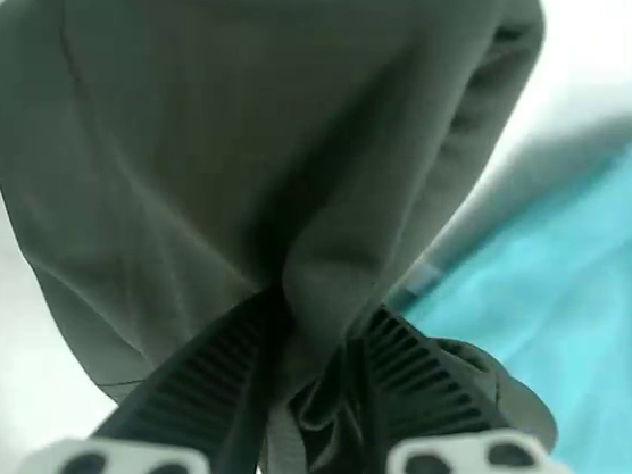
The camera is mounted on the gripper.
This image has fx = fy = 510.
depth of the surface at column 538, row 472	7.1 cm
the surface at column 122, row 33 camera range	16.5 cm
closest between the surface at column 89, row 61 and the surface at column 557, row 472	the surface at column 557, row 472
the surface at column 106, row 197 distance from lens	19.0 cm
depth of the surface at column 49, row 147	18.5 cm
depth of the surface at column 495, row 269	18.5 cm
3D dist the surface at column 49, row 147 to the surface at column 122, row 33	5.0 cm
